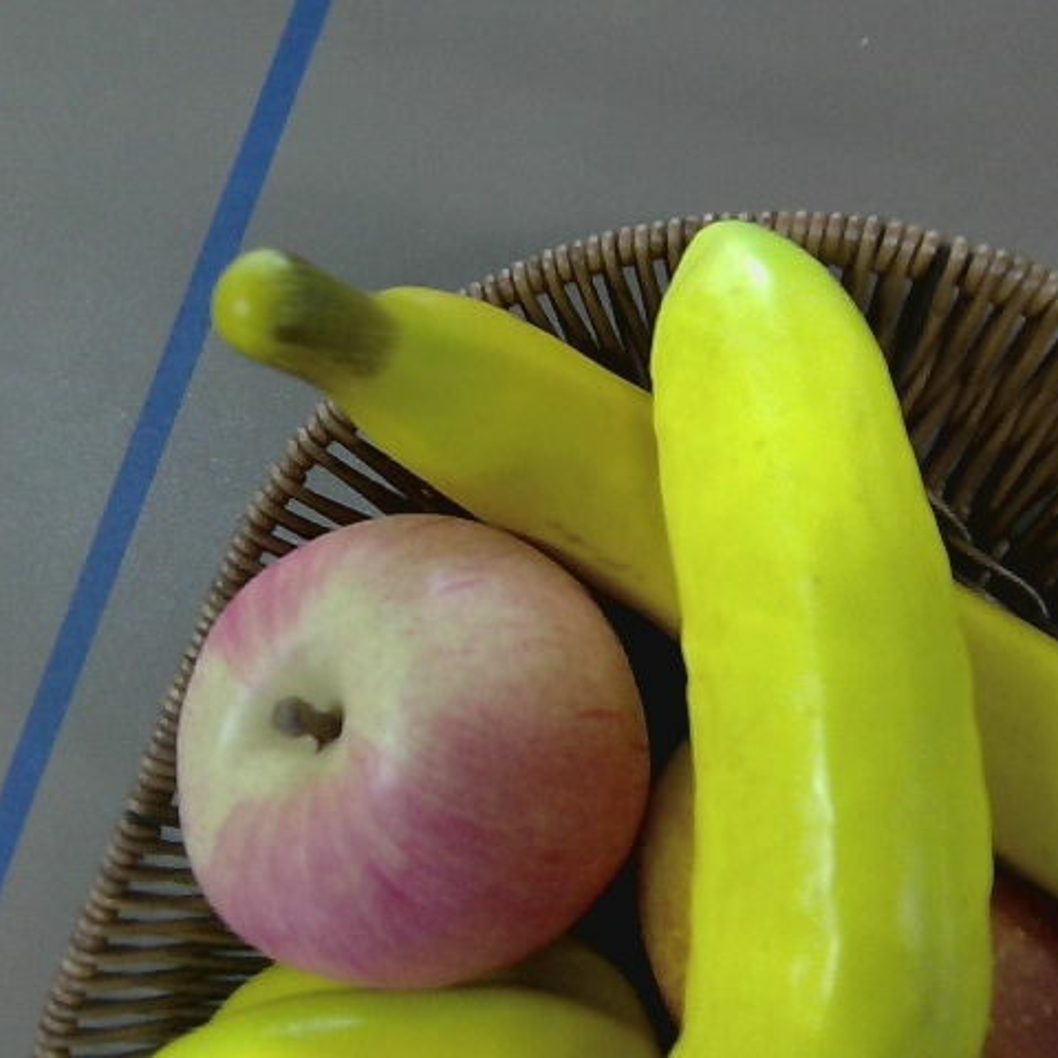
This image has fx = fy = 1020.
Suppose a fan blew on the top banana from the side that faces the centre of the picture. Which way would it get pushed, right or left?

Right.

Reading the picture like a line of English text, which of the top banana or the apple would you reach last?

The top banana.

